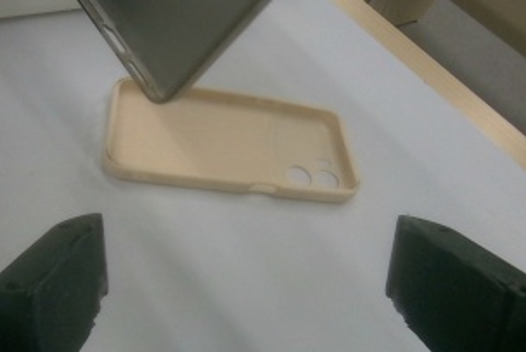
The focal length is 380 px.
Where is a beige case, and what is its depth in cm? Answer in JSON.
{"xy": [218, 141], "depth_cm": 25.6}
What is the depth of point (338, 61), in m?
0.345
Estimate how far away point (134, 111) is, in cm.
25.2
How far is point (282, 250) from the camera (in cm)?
22.4
